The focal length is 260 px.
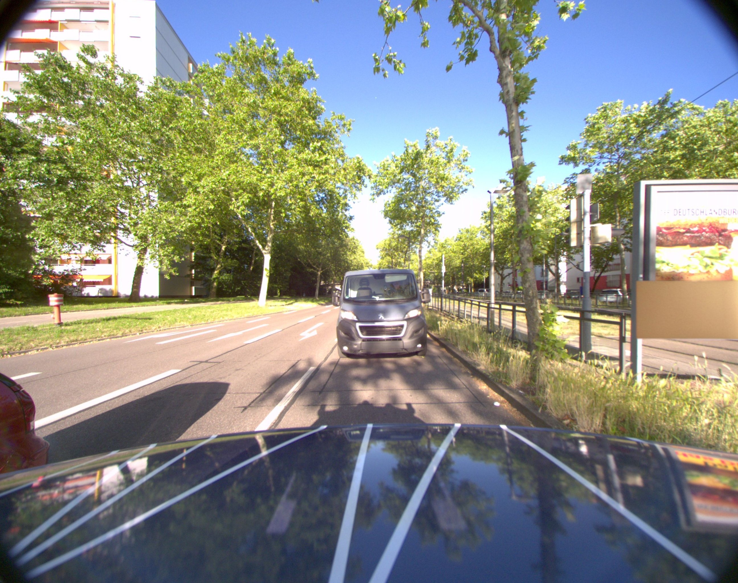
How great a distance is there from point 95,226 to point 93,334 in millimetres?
12717

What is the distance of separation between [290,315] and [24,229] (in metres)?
15.1

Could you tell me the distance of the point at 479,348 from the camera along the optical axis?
21.6ft

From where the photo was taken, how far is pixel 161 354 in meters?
7.79

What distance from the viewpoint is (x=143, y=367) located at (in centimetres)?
630

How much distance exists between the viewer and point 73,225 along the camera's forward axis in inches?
547

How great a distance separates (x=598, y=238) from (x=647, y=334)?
3.11 metres

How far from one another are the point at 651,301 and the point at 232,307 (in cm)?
2203

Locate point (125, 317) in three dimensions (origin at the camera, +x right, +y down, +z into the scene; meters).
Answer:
(-12.21, 1.16, 12.94)

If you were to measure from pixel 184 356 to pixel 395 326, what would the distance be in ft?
20.5

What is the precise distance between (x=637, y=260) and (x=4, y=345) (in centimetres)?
1495

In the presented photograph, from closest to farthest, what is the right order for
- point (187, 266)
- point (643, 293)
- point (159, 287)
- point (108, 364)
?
point (643, 293) → point (108, 364) → point (159, 287) → point (187, 266)

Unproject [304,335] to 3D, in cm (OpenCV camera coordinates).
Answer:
(-268, 166, 1053)

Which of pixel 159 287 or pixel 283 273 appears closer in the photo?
pixel 159 287

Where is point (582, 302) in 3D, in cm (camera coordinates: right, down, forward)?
(455, 17, 557)

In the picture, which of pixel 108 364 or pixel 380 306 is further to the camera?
pixel 108 364

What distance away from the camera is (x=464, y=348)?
21.4 feet

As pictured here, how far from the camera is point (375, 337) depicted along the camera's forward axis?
5.37 metres

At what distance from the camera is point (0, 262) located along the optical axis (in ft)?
42.6

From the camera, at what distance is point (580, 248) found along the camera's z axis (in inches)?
224

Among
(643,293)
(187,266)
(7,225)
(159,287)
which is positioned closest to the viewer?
(643,293)

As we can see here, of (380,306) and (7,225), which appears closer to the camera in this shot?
(380,306)

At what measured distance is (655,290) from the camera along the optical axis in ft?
10.3
